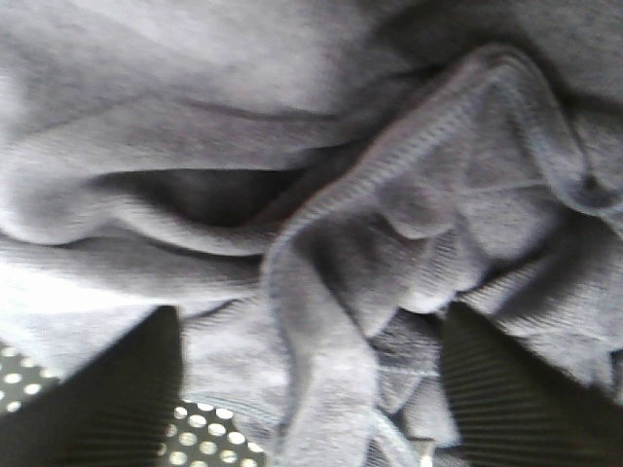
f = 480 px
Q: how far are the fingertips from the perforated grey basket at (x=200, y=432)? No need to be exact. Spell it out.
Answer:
thirteen centimetres
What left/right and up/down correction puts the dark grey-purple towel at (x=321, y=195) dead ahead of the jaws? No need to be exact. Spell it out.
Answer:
right zero centimetres and up four centimetres
